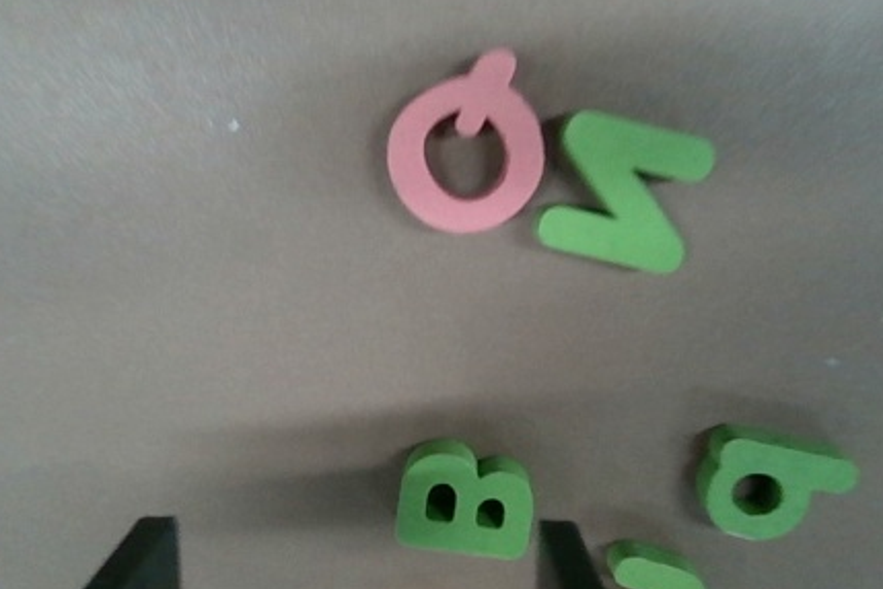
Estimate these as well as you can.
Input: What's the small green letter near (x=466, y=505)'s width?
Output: about 0.031m
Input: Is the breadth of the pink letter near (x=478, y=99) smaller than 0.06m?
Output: yes
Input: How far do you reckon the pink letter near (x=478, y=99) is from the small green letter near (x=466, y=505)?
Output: about 0.092m
